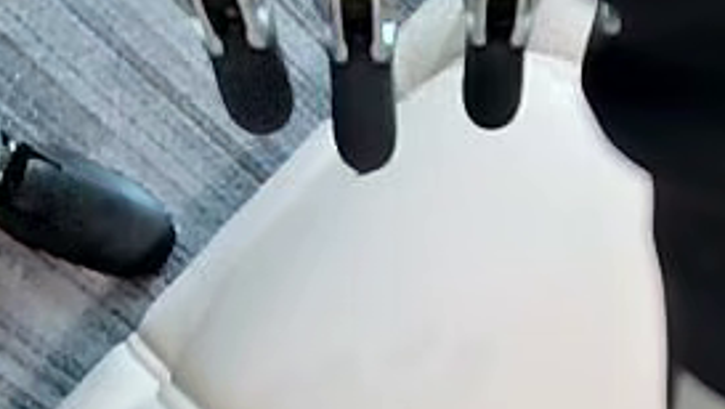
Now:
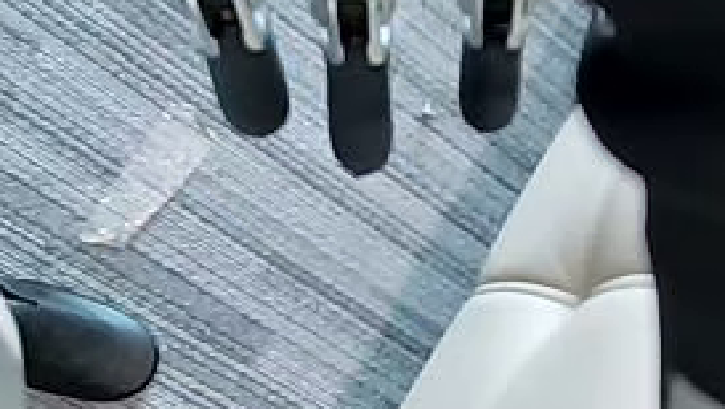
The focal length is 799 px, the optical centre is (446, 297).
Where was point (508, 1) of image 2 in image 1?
on the gripper
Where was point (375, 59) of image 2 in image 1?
on the gripper
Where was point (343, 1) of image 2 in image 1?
on the gripper
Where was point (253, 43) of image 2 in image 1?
on the gripper
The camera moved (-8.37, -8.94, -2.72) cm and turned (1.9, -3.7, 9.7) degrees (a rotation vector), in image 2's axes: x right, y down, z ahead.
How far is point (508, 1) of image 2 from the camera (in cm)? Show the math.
In image 1: it moves with the camera, so can't triangulate
Depth ≈ 16.0 cm
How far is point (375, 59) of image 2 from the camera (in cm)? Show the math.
In image 1: it moves with the camera, so can't triangulate
Depth ≈ 17.9 cm
